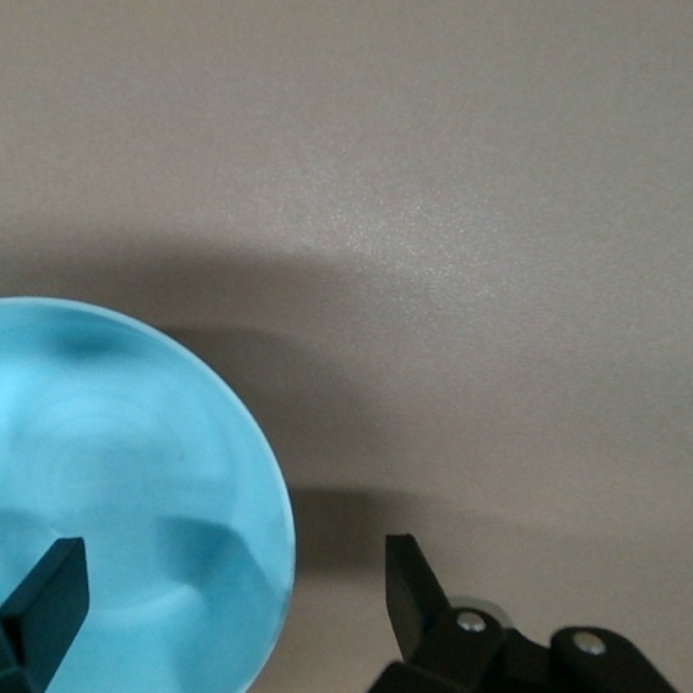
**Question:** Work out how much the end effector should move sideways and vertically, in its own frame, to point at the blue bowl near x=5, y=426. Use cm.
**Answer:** 7.2 left / 3.4 up

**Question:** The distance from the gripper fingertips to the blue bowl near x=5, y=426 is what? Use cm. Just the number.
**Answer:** 8.1

